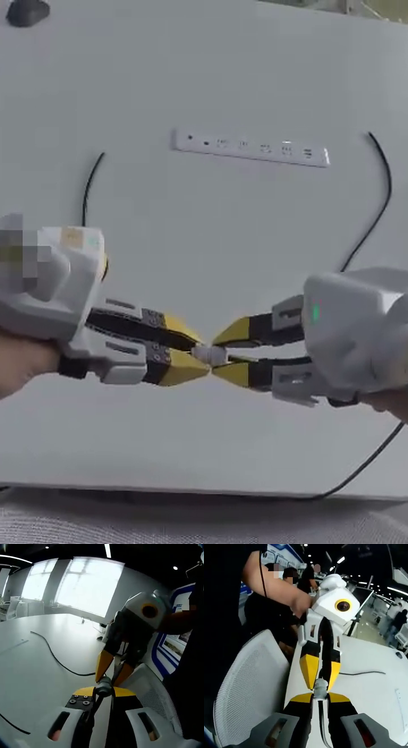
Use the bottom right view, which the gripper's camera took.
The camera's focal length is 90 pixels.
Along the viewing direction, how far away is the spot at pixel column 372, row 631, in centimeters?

That's 262.1cm.

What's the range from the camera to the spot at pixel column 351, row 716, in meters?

The depth is 0.045m.

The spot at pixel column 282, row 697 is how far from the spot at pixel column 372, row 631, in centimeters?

349.0cm

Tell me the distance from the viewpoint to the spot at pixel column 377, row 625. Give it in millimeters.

3032mm, roughly.

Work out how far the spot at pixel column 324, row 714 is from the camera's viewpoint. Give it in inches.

Looks like 8.9in.

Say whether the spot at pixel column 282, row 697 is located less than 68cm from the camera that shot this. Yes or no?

Yes

